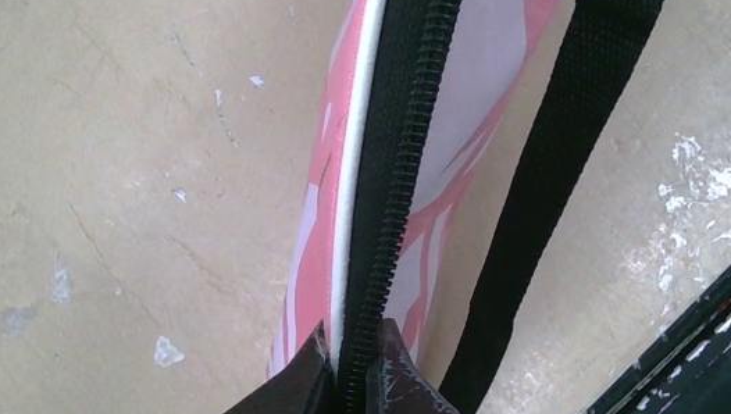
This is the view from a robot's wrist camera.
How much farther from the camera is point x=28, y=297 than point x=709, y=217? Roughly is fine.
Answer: 7 centimeters.
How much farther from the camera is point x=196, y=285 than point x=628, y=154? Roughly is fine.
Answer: 4 centimeters.
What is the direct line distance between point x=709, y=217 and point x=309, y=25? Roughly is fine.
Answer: 21 centimeters.
